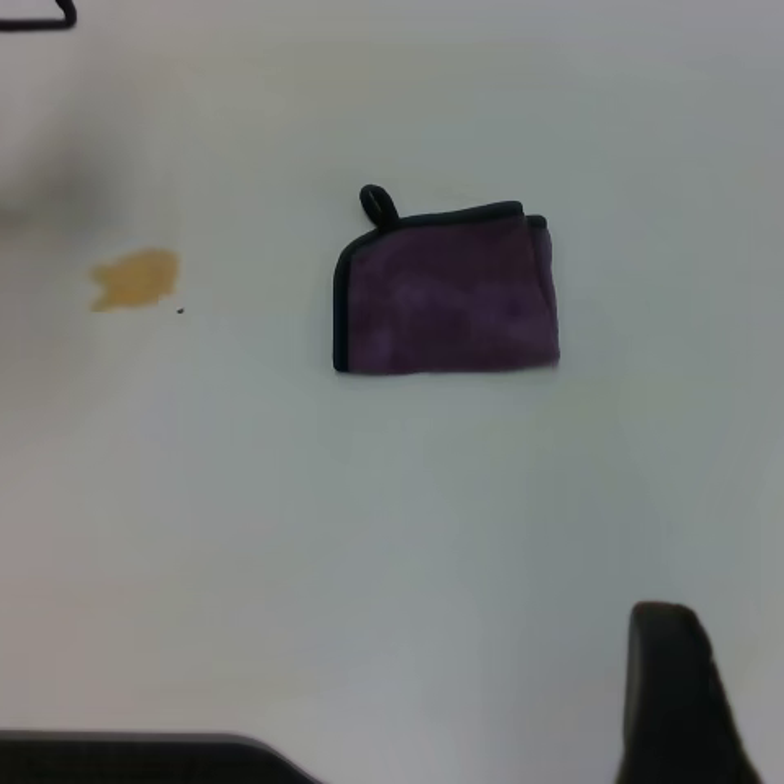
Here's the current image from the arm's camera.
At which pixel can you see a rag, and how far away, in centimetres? (449,294), 57.4 centimeters
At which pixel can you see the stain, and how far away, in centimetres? (133,280), 59.5 centimeters
